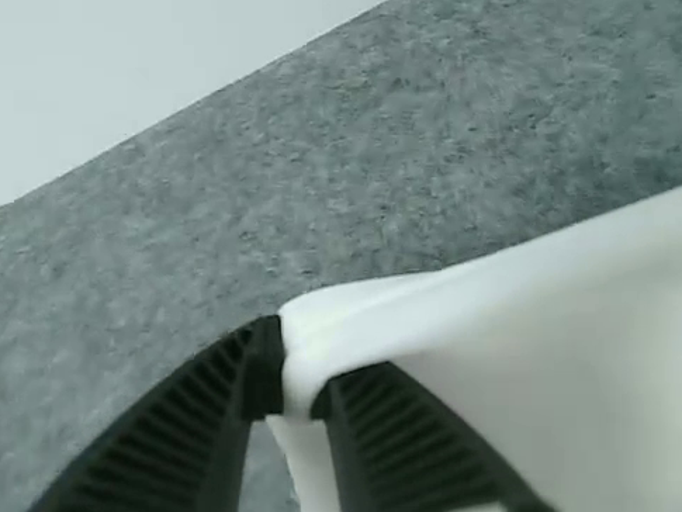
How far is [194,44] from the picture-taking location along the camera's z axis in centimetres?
26.4

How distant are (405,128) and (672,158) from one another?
0.086 m

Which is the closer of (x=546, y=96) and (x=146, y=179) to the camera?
(x=546, y=96)

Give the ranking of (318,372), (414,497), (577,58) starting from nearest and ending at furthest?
(414,497), (318,372), (577,58)

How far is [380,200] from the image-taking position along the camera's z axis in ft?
0.711

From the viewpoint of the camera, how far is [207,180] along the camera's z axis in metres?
0.251

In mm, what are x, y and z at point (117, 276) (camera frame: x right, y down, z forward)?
(-85, 8, 240)

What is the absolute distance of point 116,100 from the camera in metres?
0.272

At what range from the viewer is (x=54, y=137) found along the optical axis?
279 mm

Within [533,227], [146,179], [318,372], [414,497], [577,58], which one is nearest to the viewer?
[414,497]

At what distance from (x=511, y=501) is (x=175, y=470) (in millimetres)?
46

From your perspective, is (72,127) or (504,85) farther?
(72,127)

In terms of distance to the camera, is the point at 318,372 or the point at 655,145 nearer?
the point at 318,372

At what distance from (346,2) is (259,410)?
202mm

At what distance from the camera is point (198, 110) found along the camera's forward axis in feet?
0.902

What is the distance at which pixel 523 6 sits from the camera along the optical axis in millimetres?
240

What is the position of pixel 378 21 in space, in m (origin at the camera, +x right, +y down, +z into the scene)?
(0.016, -0.099, 0.264)

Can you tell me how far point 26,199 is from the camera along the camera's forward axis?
283 millimetres

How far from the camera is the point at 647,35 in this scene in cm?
21.4

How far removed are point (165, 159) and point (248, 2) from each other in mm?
74

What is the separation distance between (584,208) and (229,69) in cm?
16.1

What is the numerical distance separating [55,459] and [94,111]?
145mm

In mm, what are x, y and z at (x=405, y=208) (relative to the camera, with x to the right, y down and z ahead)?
(22, -16, 212)
